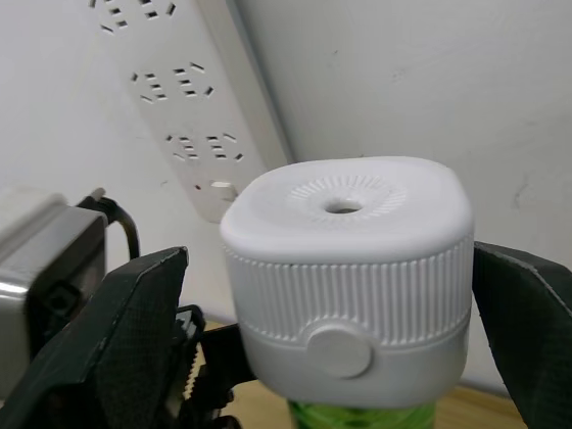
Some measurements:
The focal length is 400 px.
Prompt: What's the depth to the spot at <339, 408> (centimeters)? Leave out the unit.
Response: 8.5

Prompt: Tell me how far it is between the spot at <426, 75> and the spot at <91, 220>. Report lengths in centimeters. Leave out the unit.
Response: 15.1

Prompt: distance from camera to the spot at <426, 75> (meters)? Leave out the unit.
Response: 0.179

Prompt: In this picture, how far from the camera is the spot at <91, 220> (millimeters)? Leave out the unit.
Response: 107

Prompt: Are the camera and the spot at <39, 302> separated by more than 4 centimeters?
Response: yep

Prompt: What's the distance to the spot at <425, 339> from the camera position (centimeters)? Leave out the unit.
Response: 7.4

